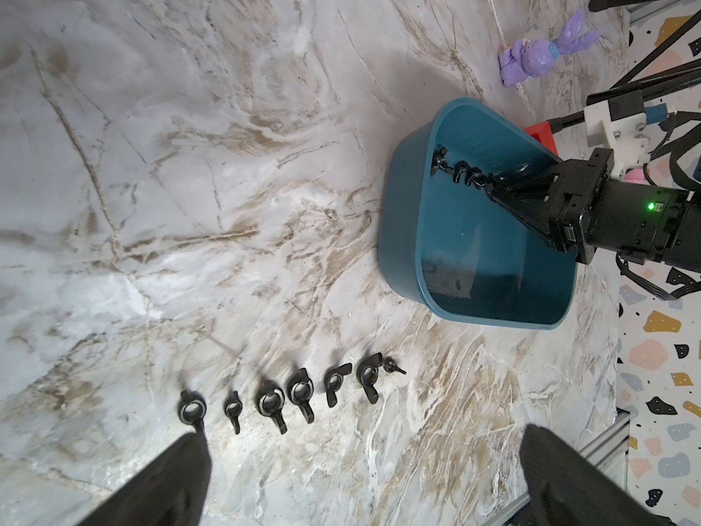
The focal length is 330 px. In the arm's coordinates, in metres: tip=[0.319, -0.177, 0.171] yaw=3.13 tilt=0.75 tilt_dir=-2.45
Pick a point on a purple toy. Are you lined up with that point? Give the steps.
Purple toy: at (535, 53)
Going straight down, the gripper lands at: (233, 338)
Gap right in the picture ≈ 0.285 m
Gap up in the picture ≈ 0.249 m
Picture right, in the arm's axes = (cos(yaw), sin(yaw)) = (cos(3.13), sin(3.13)) = (-1.000, 0.012)
Picture up, in the arm's axes = (-sin(yaw), cos(yaw)) = (-0.012, -1.000)
Move = gap right · picture right + gap up · picture up = 0.285 · (-1.000, 0.012) + 0.249 · (-0.012, -1.000) = (-0.288, -0.246) m
Target = tip + move = (0.319, -0.177) + (-0.288, -0.246) = (0.031, -0.423) m
Length of the move = √((-0.288)² + (-0.246)²) = 0.379 m
Lined up (within 0.02 m)? 0.379 ≥ 0.02, so no
